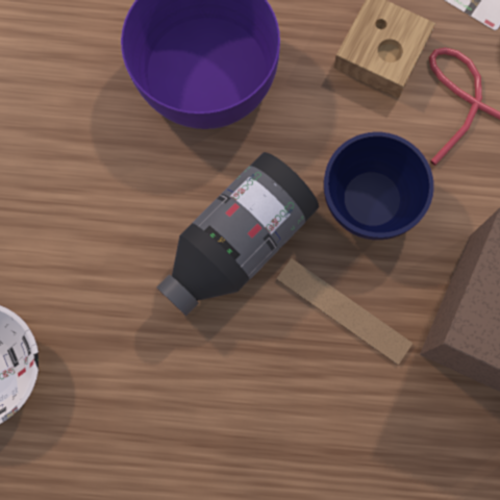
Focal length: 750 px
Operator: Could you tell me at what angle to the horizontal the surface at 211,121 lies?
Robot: 84 deg.
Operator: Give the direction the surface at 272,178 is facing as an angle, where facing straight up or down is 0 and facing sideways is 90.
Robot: 9 deg.
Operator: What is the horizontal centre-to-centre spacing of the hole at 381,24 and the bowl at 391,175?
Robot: 0.141 m.
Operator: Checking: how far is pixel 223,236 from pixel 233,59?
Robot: 0.172 m.
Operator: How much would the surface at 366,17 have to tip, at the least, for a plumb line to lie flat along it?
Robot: 90 deg.
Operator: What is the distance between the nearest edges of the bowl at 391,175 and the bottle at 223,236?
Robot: 0.006 m.
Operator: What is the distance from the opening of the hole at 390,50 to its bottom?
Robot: 0.008 m.
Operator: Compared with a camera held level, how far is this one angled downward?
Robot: 77 deg.
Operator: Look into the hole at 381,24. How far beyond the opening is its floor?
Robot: 0.006 m.
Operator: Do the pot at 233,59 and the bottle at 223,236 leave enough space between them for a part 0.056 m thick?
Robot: No.
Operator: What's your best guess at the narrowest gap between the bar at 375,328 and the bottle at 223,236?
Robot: 0.016 m.
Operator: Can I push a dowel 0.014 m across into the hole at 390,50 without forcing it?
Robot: Yes.
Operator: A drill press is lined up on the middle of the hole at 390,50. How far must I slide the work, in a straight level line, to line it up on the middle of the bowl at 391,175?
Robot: 0.118 m.
